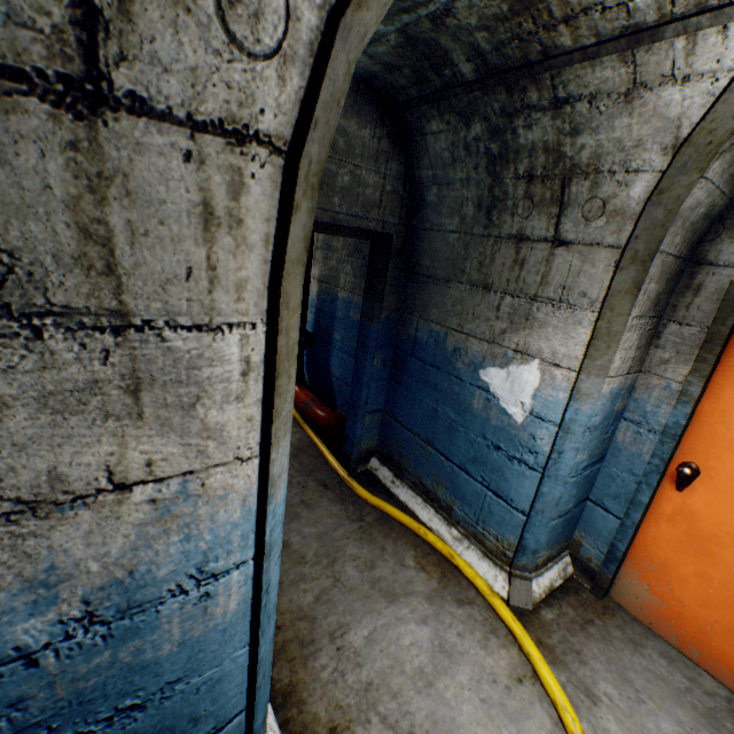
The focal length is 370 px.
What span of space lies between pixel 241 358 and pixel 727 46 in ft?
6.08

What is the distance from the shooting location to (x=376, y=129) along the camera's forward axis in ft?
8.16

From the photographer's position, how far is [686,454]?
2.17 metres

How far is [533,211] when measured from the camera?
210 cm

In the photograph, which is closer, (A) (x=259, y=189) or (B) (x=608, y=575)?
(A) (x=259, y=189)

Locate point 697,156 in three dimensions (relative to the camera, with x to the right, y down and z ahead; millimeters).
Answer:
(1356, -862, 1504)

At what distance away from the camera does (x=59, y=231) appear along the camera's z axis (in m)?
0.54

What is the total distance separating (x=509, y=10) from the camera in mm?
1459

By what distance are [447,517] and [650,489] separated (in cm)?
135

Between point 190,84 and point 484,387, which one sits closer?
point 190,84

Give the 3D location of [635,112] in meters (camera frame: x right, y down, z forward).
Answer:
(1.12, -1.06, 1.53)

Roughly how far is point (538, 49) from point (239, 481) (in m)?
2.06

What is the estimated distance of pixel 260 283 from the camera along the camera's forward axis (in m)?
0.76

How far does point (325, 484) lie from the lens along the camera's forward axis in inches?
131

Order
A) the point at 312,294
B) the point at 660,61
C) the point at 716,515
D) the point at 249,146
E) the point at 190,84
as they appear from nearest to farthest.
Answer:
the point at 190,84
the point at 249,146
the point at 660,61
the point at 716,515
the point at 312,294

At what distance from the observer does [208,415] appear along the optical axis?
30.6 inches

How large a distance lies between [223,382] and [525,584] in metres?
2.56

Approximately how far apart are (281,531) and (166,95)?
109 centimetres

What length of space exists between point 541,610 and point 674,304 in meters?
2.09

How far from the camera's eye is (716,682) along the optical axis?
2137 millimetres

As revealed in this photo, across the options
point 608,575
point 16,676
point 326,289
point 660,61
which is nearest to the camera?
point 16,676

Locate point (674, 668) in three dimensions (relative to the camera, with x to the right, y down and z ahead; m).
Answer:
(1.83, 1.79, 2.19)

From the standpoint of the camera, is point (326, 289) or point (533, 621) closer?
point (533, 621)
